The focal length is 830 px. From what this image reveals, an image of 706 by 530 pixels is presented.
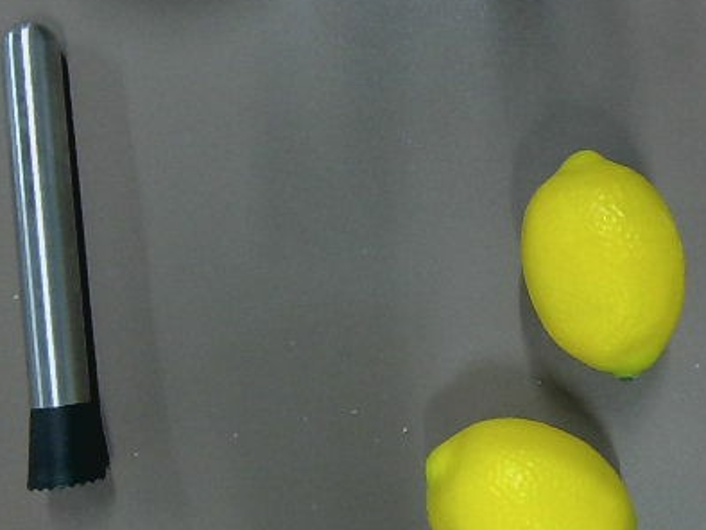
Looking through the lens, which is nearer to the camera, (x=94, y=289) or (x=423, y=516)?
(x=423, y=516)

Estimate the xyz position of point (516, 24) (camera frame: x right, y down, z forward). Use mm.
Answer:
(75, -110, 375)

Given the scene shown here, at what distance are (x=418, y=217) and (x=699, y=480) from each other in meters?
0.173

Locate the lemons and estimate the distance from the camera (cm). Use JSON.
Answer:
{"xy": [602, 265], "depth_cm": 30.5}

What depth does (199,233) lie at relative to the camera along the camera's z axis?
1.285ft

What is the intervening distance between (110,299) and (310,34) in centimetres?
15.3

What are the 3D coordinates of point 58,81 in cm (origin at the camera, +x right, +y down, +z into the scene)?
(-13.3, -8.3, 39.5)

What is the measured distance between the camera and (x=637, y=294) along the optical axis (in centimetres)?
30.3

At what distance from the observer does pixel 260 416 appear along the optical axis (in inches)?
15.08

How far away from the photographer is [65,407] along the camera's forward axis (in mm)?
374

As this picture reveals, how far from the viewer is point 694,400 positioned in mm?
354

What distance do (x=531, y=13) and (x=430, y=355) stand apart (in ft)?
0.533

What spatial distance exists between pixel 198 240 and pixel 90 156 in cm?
6.4

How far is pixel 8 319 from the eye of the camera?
403 millimetres

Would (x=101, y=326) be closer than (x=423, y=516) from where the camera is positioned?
No

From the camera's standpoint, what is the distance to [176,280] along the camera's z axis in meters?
0.392

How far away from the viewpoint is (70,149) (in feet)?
1.321

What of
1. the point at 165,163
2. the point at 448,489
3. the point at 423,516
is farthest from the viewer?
the point at 165,163
